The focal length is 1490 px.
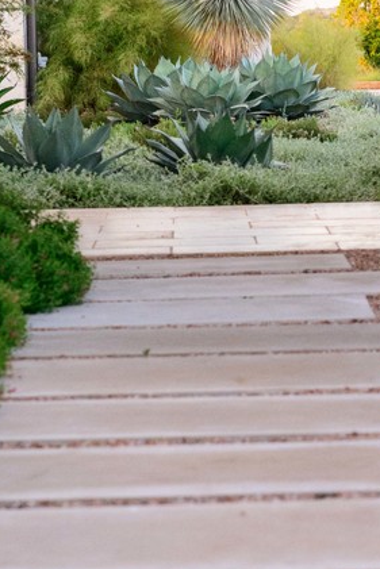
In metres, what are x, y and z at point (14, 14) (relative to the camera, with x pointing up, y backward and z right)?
(2.66, -14.80, -1.73)

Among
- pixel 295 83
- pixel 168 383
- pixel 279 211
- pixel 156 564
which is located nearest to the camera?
pixel 156 564

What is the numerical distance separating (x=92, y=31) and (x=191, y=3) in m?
1.47

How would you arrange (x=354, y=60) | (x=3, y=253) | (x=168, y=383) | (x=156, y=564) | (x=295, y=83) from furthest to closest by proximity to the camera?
(x=354, y=60) > (x=295, y=83) > (x=3, y=253) > (x=168, y=383) > (x=156, y=564)

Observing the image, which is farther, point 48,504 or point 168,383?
point 168,383

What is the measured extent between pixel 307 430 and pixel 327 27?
13.7m

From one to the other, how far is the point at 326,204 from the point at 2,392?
14.7 feet

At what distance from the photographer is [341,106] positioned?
49.3 ft

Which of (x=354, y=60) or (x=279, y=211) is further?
(x=354, y=60)

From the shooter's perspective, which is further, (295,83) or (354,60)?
(354,60)

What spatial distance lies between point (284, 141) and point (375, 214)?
138 inches

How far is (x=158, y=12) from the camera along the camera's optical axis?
1513 cm

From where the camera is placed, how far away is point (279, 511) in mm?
3156

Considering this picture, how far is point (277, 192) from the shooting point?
8721 mm

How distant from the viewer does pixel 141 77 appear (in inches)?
475

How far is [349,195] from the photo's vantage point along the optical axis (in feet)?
28.7

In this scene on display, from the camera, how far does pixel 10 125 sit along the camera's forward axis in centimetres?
1245

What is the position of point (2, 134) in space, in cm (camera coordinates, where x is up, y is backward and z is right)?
(102, -1025, -128)

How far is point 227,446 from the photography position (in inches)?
145

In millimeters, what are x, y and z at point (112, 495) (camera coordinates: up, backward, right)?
(-466, -3303, -170)

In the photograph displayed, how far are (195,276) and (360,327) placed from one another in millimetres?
1259

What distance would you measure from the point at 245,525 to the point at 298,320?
217 cm

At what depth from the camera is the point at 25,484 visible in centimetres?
339
